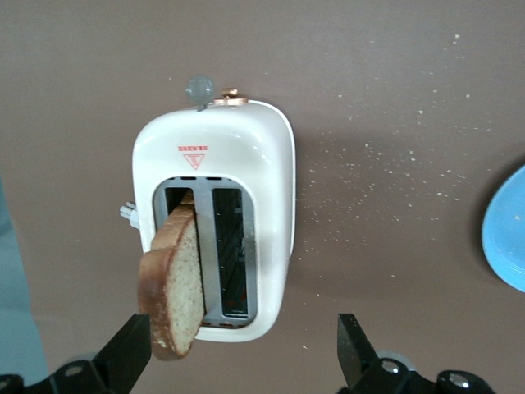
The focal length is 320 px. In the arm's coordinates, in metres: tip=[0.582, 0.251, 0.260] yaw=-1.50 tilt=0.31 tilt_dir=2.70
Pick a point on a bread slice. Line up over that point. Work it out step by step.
Bread slice: pixel (170, 283)
Spot straight below the gripper: (272, 230)
Offset right in the picture ≈ -0.064 m
Offset up in the picture ≈ -0.014 m
Picture right, in the arm's axes = (cos(yaw), sin(yaw)) = (cos(-1.50), sin(-1.50)) = (0.071, -0.997)
Picture up, in the arm's axes = (-sin(yaw), cos(yaw)) = (0.997, 0.071)
Move = offset right × picture right + offset up × picture up = -0.064 × (0.071, -0.997) + (-0.014) × (0.997, 0.071) = (-0.019, 0.063) m
Goal = tip + move = (0.582, 0.251) + (-0.019, 0.063) = (0.563, 0.314) m
Distance to move = √((-0.019)² + 0.063²) = 0.066 m
Lined up before the move (within 0.02 m)? 0.066 ≥ 0.02, so no
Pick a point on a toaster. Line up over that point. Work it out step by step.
Toaster: pixel (225, 149)
Spot straight below the gripper: (272, 230)
Offset right in the picture ≈ -0.036 m
Offset up in the picture ≈ 0.068 m
Picture right, in the arm's axes = (cos(yaw), sin(yaw)) = (cos(-1.50), sin(-1.50)) = (0.071, -0.997)
Picture up, in the arm's axes = (-sin(yaw), cos(yaw)) = (0.997, 0.071)
Move = offset right × picture right + offset up × picture up = -0.036 × (0.071, -0.997) + 0.068 × (0.997, 0.071) = (0.065, 0.041) m
Goal = tip + move = (0.582, 0.251) + (0.065, 0.041) = (0.647, 0.292) m
Distance to move = √(0.065² + 0.041²) = 0.077 m
Lined up before the move (within 0.02 m)? 0.077 ≥ 0.02, so no
